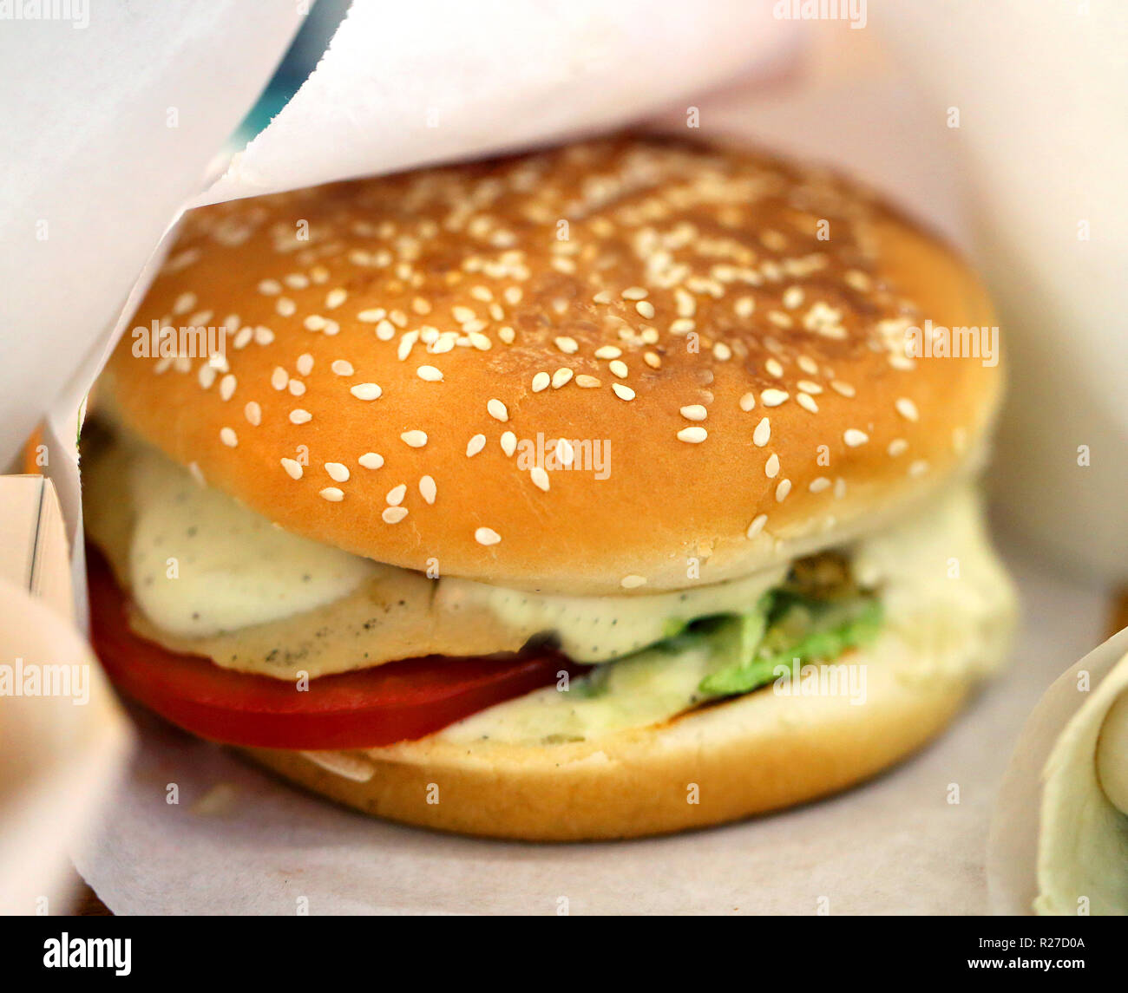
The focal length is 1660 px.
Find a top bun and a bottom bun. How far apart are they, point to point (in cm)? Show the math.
Top bun: at (572, 352), depth: about 19.9 cm
Bottom bun: at (655, 760), depth: about 20.1 cm
Gap in the image plane: about 5.0 cm
Depth gap = 20.1 - 19.9 = 0.2 cm
Straight-line distance = sqrt(gap in the image plane^2 + depth gap^2) = sqrt(5.0^2 + 0.2^2) = 5.0 cm
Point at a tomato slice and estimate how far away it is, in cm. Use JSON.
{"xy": [311, 708], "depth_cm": 19.5}
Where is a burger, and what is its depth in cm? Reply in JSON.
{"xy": [549, 486], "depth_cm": 19.1}
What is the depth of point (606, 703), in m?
0.203
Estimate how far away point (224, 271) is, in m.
0.214
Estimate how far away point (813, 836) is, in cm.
20.5
